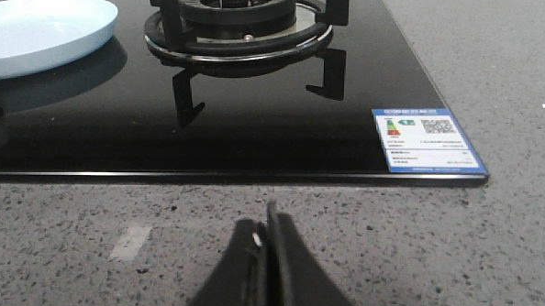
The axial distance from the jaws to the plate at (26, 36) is 13 in.
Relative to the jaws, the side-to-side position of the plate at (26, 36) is 9 in to the left.
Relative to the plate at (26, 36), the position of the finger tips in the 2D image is lower.
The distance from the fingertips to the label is 6 in.
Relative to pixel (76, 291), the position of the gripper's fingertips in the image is higher.
